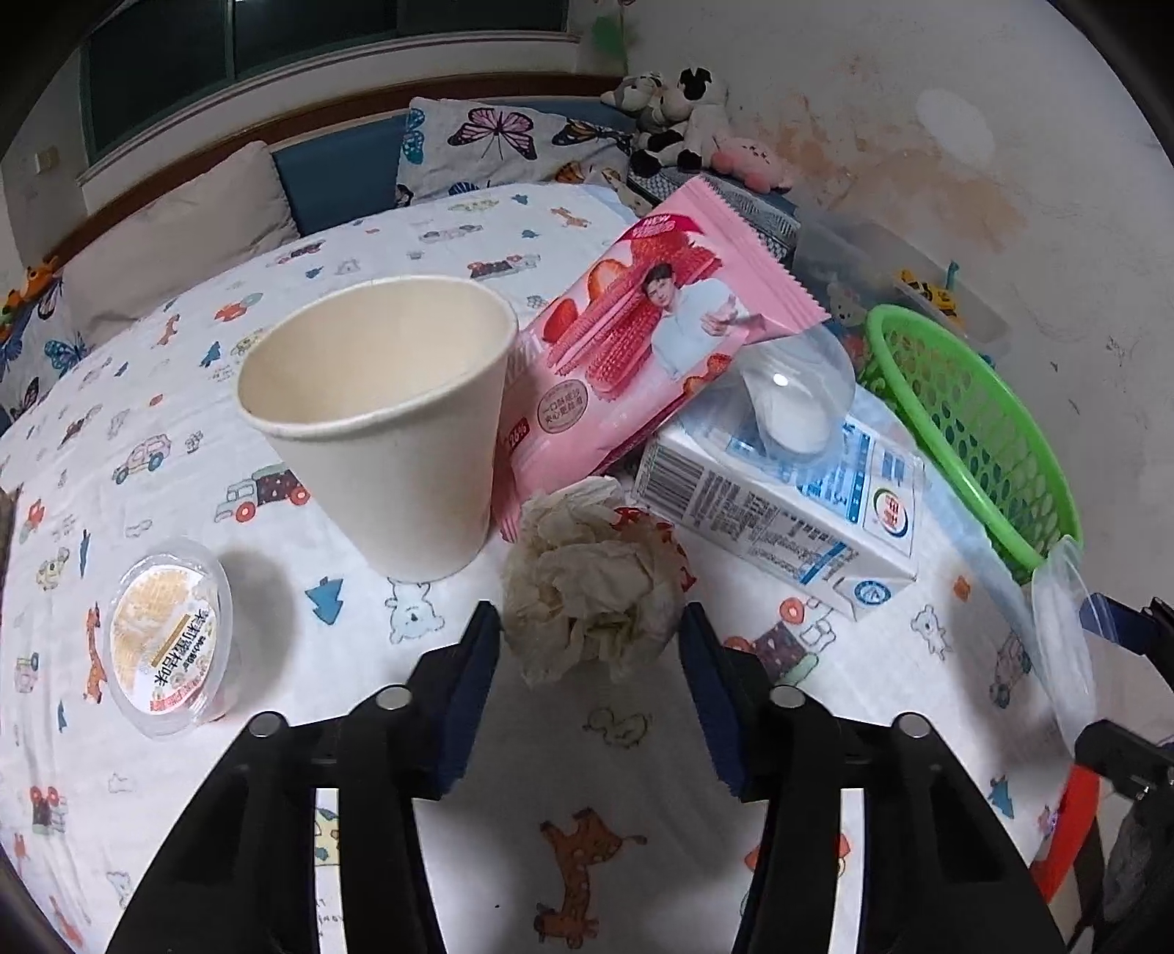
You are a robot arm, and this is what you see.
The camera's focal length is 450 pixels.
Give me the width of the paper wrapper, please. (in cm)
4.8 cm
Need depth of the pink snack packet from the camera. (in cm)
11.2 cm
